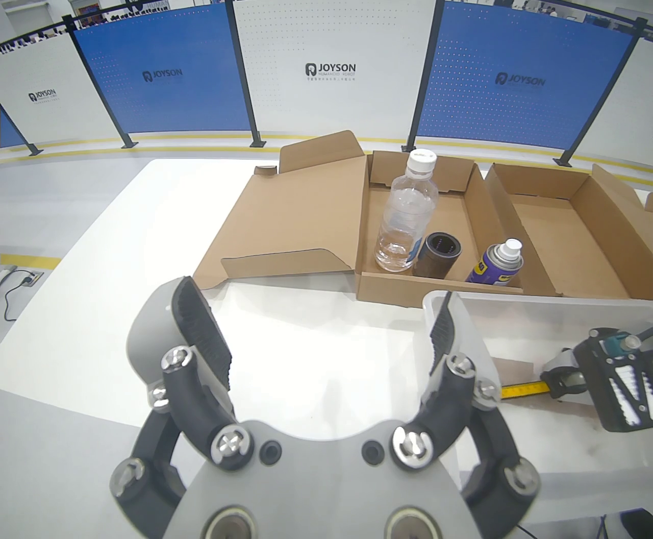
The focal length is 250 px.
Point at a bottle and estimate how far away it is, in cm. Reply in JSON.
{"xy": [413, 193], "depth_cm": 29.0}
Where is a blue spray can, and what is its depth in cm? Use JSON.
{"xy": [502, 261], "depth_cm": 28.6}
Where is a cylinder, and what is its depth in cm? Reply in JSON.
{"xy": [441, 249], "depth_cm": 35.7}
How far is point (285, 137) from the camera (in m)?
2.394
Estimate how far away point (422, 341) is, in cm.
33.2
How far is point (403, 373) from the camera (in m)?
0.308
